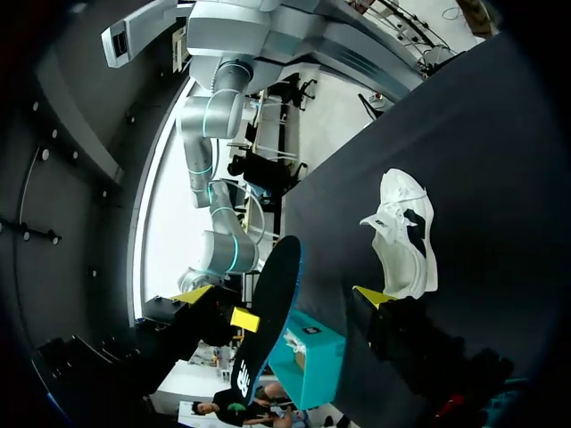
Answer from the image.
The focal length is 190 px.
> Which one's further back, point 167,120 or point 136,218?
point 167,120
> Tell me how far into the scene point 155,260 sits, measured from the camera. (Unit: feet) Digits only.
8.7
> I need to know if point 158,263 is closer than 16 feet to the camera. Answer yes or no.
Yes.
> Range to point 179,98 (feet)? Digits only.
9.2
> which of point 295,202 and point 394,167 does the camera see from farther away
point 295,202
